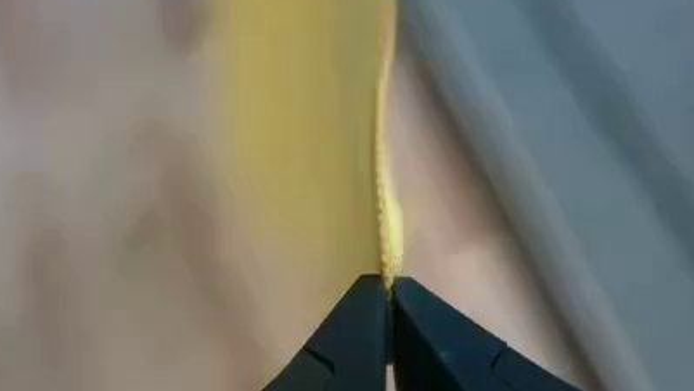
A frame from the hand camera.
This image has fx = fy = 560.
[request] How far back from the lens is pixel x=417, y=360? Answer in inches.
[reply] Around 3.4in
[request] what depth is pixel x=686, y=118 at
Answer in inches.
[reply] Around 73.7in
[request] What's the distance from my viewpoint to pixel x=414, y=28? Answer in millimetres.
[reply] Around 571mm
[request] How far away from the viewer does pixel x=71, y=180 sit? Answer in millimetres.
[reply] Around 421mm
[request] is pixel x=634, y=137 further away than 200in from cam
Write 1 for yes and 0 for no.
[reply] 0
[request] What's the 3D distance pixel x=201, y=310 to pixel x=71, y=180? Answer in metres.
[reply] Around 0.141m
